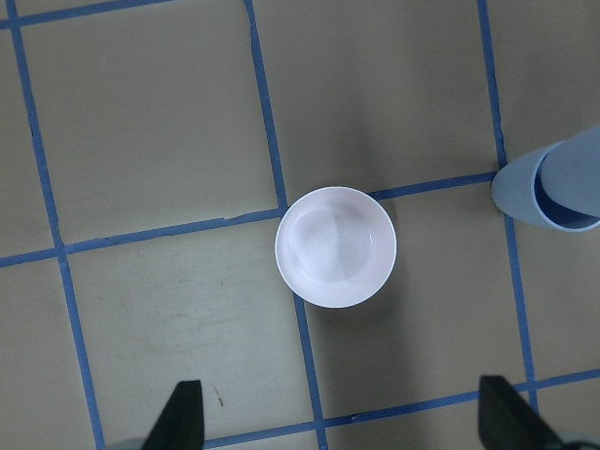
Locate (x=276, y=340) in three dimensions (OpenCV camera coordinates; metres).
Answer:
(-0.026, 0.127, 0.495)

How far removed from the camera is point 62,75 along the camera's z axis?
47.1 centimetres

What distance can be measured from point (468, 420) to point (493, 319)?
0.117 meters

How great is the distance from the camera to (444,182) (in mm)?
488

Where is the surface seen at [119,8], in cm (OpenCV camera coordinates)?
(-18.7, -22.4, 46.8)

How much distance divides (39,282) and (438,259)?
43.2 cm

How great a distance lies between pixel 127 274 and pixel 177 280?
0.178 feet

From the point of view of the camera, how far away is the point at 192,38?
1.547 feet

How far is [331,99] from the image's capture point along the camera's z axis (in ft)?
1.572

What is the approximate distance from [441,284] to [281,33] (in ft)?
1.048

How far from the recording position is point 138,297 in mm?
489

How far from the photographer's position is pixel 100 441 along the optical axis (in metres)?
0.498

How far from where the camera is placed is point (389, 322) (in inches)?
19.57

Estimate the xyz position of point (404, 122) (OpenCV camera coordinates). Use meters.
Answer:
(0.112, -0.110, 0.483)

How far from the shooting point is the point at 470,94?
48.2 cm

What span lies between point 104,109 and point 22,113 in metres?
0.085

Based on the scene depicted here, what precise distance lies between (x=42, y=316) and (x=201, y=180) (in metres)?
0.225

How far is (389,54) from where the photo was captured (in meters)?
0.477
